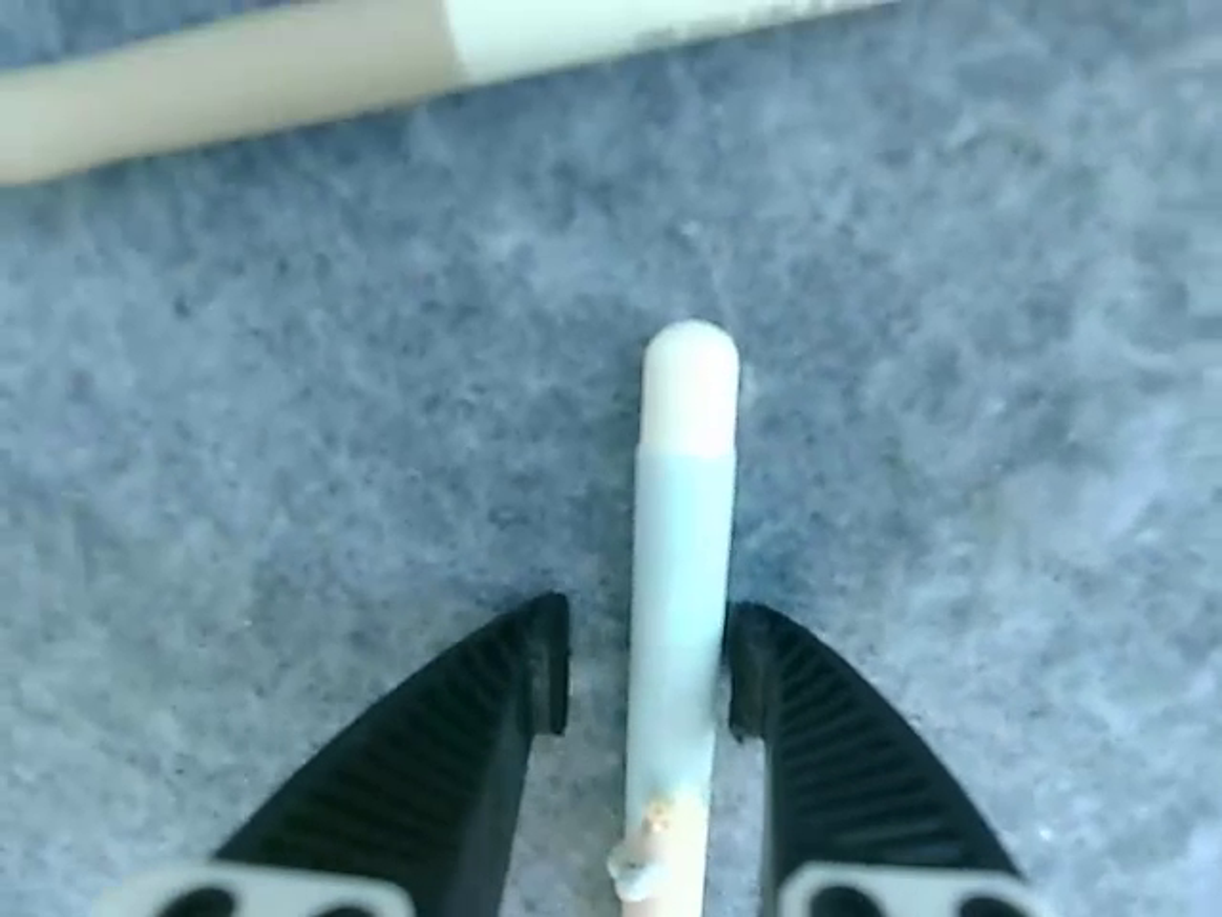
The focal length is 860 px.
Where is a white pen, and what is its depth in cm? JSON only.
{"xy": [684, 516], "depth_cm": 12.2}
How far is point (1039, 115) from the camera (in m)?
0.109
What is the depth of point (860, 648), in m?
0.137
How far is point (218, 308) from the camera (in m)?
0.121
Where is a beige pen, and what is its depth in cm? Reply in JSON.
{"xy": [249, 77], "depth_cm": 10.5}
